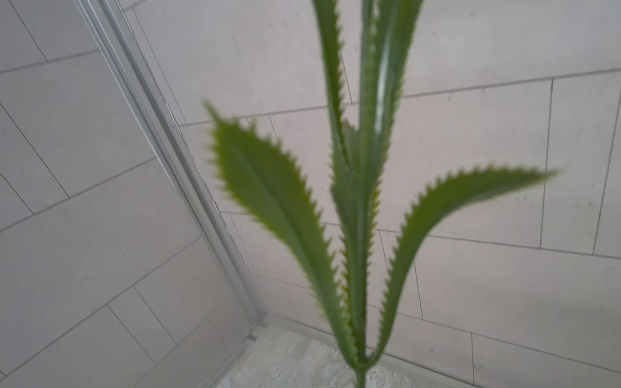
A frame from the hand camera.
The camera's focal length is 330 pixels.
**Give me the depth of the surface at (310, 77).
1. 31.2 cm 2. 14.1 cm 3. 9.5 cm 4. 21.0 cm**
1. 31.2 cm

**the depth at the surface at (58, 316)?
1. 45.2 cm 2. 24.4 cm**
1. 45.2 cm

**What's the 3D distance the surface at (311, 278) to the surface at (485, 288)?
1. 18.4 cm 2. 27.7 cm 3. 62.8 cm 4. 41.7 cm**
2. 27.7 cm

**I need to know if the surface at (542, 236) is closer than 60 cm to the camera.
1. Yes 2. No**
1. Yes

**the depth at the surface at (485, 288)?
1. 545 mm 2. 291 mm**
2. 291 mm

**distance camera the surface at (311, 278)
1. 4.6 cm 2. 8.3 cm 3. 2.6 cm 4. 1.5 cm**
2. 8.3 cm

